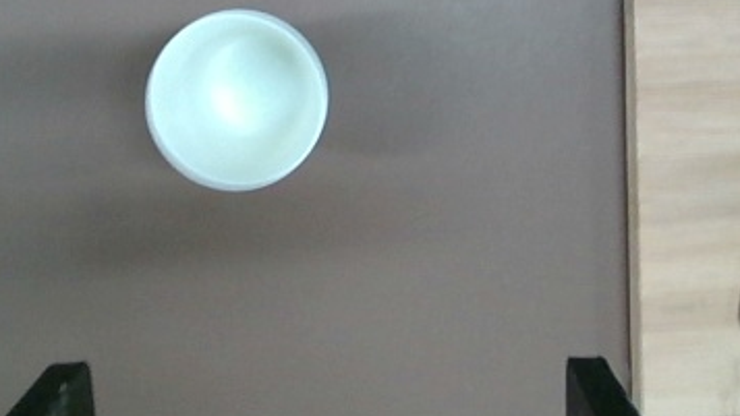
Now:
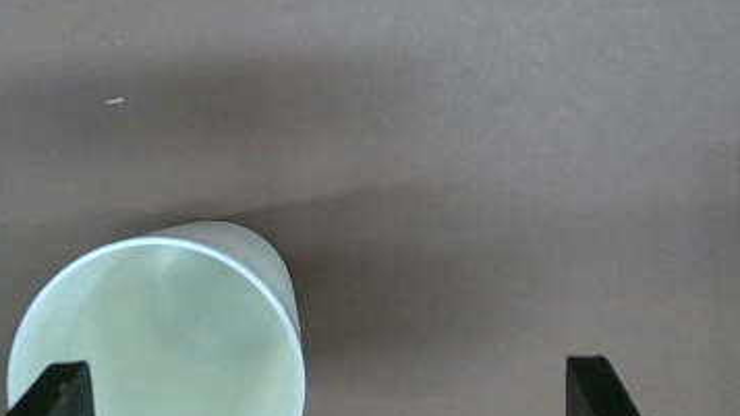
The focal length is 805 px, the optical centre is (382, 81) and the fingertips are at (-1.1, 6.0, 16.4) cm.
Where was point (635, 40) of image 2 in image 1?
out of view
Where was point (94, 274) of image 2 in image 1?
[195, 39]
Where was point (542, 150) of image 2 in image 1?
out of view
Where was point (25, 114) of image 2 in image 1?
out of view
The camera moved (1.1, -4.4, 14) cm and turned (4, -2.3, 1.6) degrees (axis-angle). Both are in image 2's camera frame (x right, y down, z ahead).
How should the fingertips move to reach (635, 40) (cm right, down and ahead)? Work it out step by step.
Match in image 1: out of view, so can't triangulate
Estimated depth ≈ 28.7 cm
Right of the camera = (x − centre x) × depth / focal length = (635 − 382) × 28.7 / 805 = 9.0 cm
Down from the camera = (y − centre y) × depth / focal length = (40 − 81) × 28.7 / 805 = -1.5 cm
Offset = (right, down, depth) − fingertips = (9.0, -1.5, 28.7) − (-1.1, 6.0, 16.4) = (10.1, -7.5, 12.3) cm
Between the fingers? no
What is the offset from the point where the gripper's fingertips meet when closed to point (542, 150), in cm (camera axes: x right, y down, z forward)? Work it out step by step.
Match in image 1: out of view, so can't triangulate
Estimated depth ≈ 28.6 cm
Right of the camera = (x − centre x) × depth / focal length = (542 − 382) × 28.6 / 805 = 5.7 cm
Down from the camera = (y − centre y) × depth / focal length = (150 − 81) × 28.6 / 805 = 2.5 cm
Offset = (right, down, depth) − fingertips = (5.7, 2.5, 28.6) − (-1.1, 6.0, 16.4) = (6.8, -3.5, 12.2) cm
Between the fingers? no
